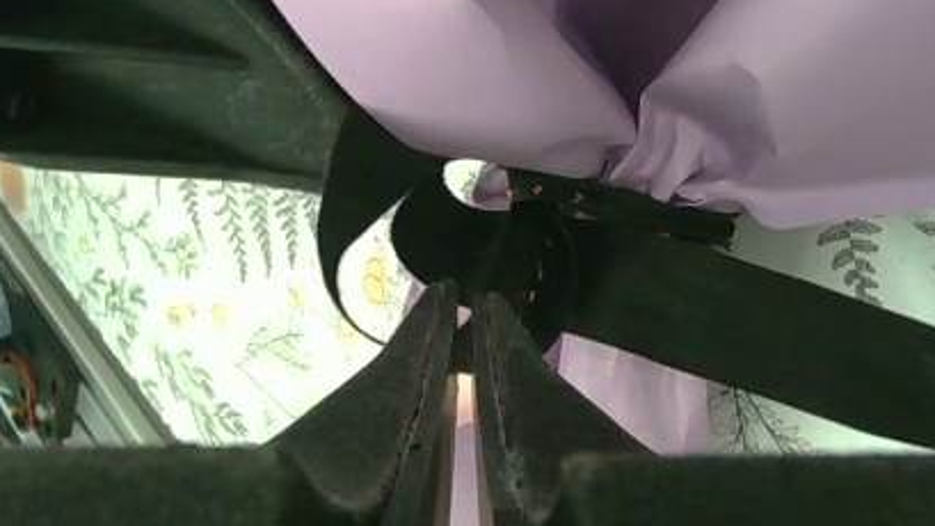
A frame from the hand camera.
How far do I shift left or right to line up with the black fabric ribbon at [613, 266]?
Close to 32 millimetres right.
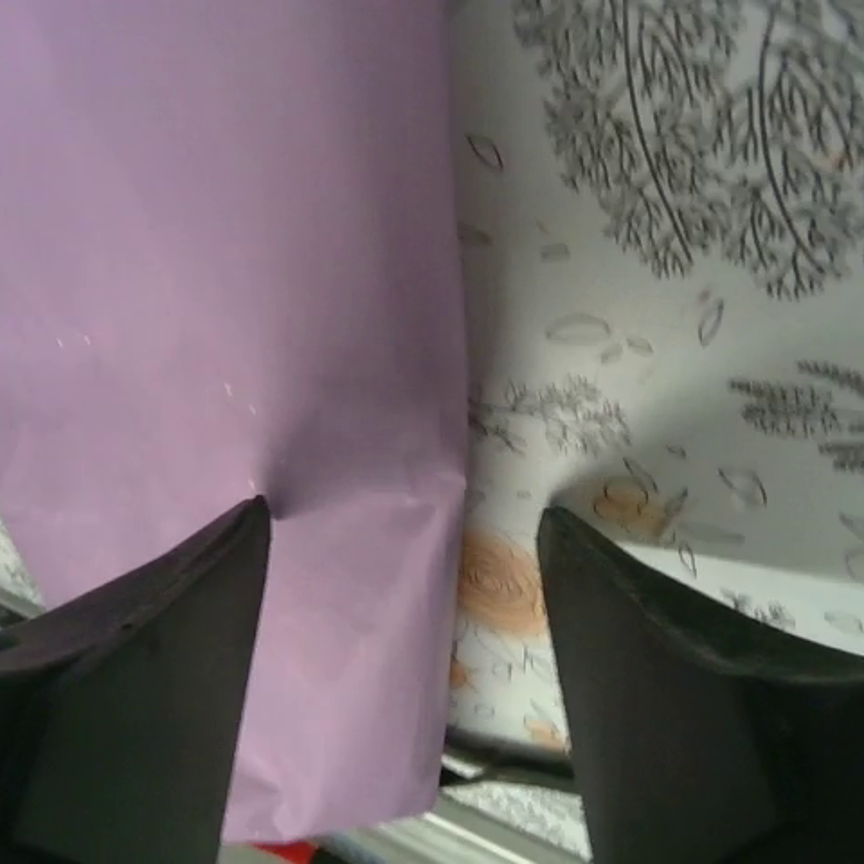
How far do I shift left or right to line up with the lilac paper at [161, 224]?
Close to 49 millimetres left.
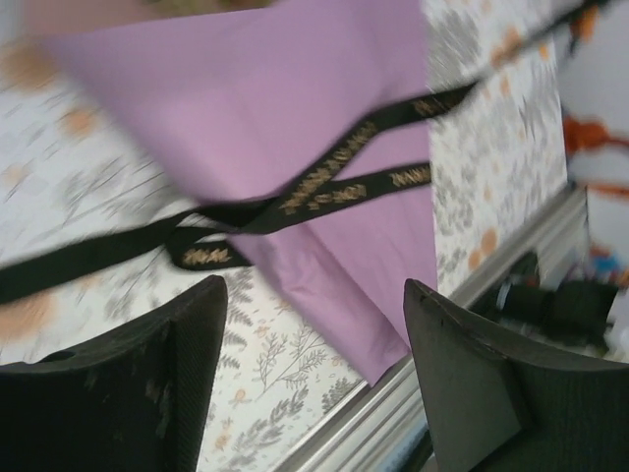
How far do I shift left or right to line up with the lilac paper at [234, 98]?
Close to 51 millimetres left.
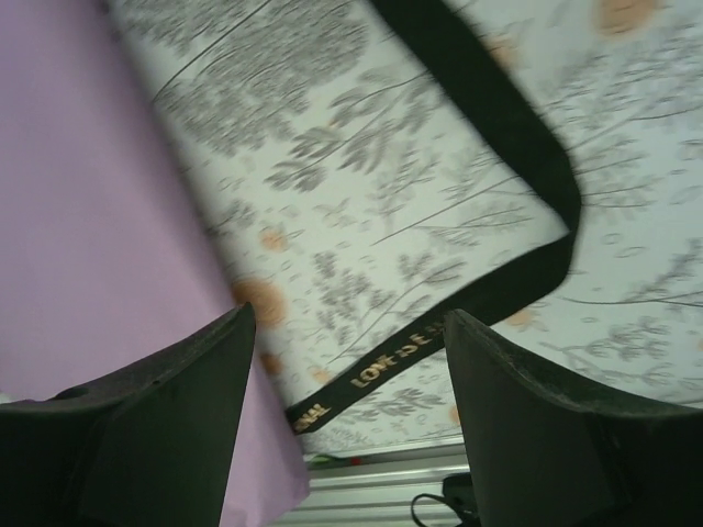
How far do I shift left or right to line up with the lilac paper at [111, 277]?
Close to 132 millimetres left.
